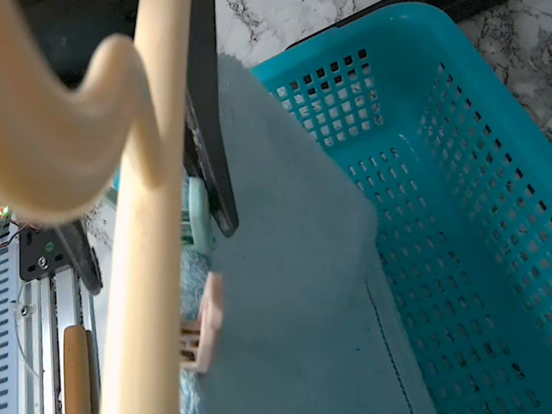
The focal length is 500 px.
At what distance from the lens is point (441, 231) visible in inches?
16.75

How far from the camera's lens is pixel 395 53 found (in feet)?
1.32

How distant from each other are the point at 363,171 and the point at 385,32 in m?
0.11

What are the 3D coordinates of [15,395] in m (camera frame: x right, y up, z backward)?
(-0.251, -0.173, -0.447)

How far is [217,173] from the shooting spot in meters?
0.17

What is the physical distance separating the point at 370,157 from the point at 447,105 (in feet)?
0.28

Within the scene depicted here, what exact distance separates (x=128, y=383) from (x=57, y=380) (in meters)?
0.42

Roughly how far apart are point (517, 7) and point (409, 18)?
6.37 inches

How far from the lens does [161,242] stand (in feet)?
0.30

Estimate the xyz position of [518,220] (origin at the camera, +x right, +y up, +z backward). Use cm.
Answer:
(14.0, -0.6, -36.0)

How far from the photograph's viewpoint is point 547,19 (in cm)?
48.0

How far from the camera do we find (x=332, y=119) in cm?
43.9

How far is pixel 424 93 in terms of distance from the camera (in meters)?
0.41

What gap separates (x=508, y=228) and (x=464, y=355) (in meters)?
0.09

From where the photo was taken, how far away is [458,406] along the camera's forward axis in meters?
0.38

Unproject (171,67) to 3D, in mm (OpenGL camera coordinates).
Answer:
(-24, 30, -109)

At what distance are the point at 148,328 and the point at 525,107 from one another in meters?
0.44

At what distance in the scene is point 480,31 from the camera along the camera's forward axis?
490mm
